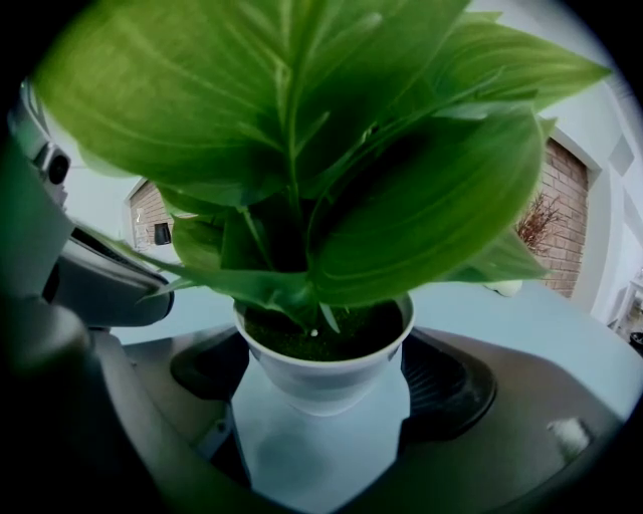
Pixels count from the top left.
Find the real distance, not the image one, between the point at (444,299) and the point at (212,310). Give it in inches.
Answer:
About 15.2 in
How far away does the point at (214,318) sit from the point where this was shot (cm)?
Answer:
About 18.0 cm
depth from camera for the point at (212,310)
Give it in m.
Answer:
About 0.197 m
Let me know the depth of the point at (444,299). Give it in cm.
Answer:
About 22.1 cm
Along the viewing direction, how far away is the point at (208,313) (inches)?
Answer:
About 7.4 in
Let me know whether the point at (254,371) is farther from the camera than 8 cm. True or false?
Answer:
True
